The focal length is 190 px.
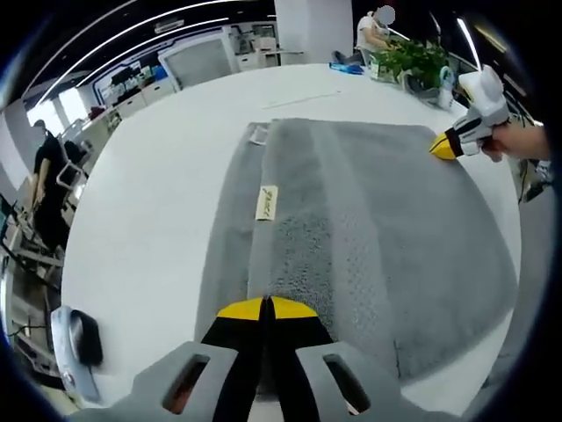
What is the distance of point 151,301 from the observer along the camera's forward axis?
12.3 cm

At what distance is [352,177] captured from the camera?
0.541 feet

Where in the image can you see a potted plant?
[413,60]

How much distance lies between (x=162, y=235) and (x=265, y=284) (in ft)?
0.392

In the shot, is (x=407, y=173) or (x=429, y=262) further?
(x=407, y=173)

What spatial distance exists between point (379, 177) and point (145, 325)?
0.255 metres

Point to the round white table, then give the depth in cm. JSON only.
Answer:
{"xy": [158, 193], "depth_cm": 20.5}

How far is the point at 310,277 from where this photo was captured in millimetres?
119

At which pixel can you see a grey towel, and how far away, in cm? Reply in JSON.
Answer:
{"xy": [351, 219], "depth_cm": 14.0}

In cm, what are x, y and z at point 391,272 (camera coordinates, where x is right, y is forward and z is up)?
(8.4, 11.0, -4.2)

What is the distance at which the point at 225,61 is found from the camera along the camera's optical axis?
0.750 meters

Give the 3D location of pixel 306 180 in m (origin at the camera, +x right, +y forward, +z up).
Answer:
(0.031, 0.171, 0.031)

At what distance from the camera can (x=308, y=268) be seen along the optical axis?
0.123 metres

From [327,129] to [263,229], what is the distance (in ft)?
0.525

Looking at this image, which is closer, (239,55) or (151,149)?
(151,149)

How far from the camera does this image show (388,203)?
0.142 meters

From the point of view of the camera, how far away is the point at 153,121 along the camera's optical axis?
412mm

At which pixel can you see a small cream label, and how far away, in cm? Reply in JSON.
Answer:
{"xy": [265, 203], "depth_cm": 16.3}

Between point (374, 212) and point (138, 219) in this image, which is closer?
point (374, 212)

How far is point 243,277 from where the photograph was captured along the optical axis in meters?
0.127

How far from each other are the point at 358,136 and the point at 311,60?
3.188m
